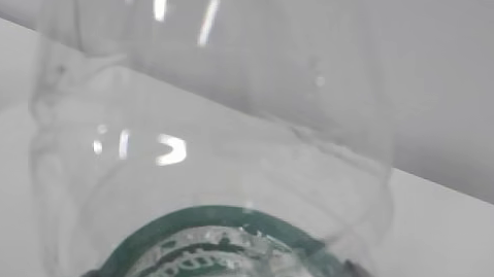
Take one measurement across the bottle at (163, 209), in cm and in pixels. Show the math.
True span ≈ 20.3 cm
Endpoints: (38, 209), (389, 209)
Apparent span = 389 − 38 = 351 px
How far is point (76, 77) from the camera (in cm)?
42.1
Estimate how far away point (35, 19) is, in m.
0.481
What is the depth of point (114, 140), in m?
0.350
